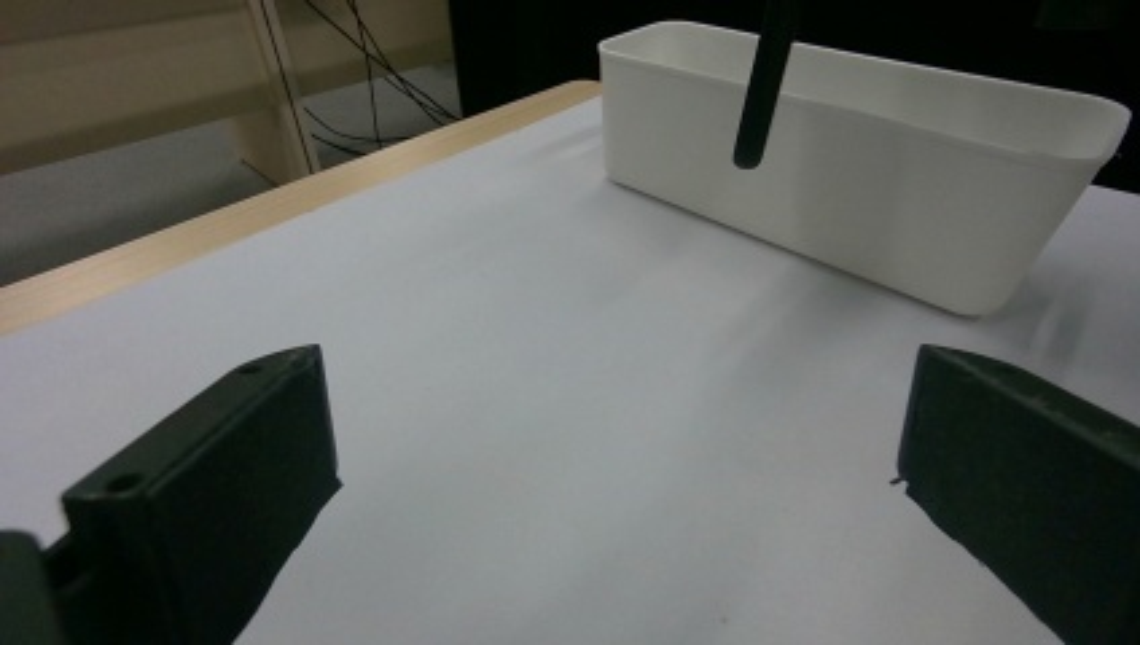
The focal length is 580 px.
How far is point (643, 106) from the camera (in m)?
0.367
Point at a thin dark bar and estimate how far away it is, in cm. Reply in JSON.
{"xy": [762, 81], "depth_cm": 21.5}
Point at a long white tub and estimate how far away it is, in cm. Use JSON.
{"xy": [861, 162], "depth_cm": 30.1}
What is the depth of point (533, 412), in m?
0.263
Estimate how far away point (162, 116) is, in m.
1.362
